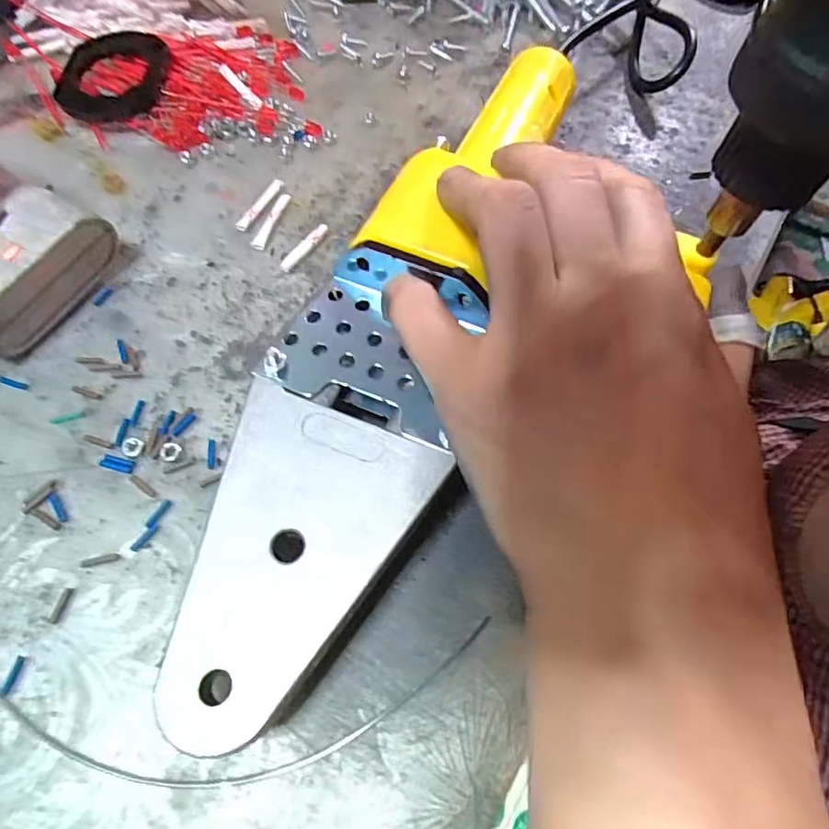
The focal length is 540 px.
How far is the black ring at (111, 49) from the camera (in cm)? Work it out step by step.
Edge pixels: (56, 80), (166, 79)
Actual span ≈ 5.3 cm
Span in pixels = √((166 − 56)² + (80 − 79)²) = 110 px
Depth = focal length × actual span / span in pixels = 540 × 5.3 / 110 = 26.0 cm
